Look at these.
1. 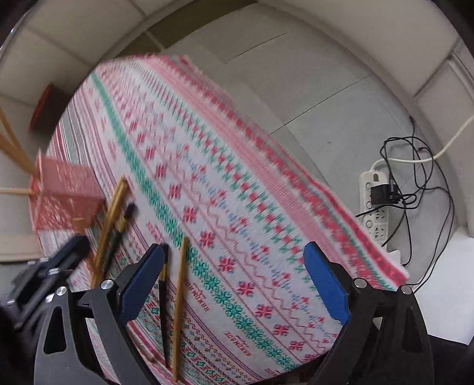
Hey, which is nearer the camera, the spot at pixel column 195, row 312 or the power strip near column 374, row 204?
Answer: the spot at pixel column 195, row 312
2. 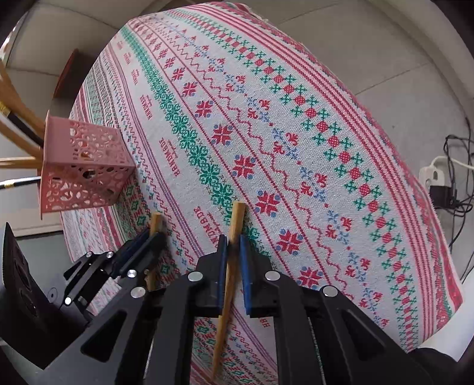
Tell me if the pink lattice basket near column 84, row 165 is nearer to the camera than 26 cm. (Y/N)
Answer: Y
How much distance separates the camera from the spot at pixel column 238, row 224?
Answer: 12.0 cm
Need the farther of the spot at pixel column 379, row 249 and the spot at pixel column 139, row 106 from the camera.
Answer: the spot at pixel column 139, row 106
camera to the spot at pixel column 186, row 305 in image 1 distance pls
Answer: 16.2 cm
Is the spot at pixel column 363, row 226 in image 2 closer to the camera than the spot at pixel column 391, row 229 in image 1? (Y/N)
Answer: Y
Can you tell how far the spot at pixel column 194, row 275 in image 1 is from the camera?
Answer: 16.3 cm
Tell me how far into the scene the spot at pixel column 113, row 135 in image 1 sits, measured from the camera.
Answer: 21.2 cm
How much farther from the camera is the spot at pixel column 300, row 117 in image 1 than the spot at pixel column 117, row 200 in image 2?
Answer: 22.3 cm
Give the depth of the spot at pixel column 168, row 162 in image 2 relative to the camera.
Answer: 14.8 cm
